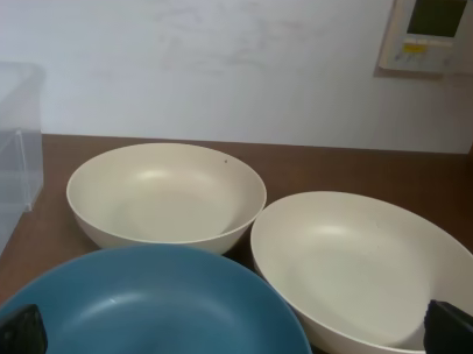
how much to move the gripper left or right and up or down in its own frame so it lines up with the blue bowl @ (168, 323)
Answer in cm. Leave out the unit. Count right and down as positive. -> [-4.5, 14.4]
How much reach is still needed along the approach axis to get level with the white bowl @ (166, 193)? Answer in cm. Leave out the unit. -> 34.4
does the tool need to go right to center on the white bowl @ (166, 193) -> No
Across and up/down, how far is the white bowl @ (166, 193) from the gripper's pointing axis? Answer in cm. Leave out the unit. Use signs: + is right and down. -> [-7.6, 12.9]
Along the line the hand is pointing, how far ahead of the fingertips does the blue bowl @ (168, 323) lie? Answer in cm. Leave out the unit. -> 14.7
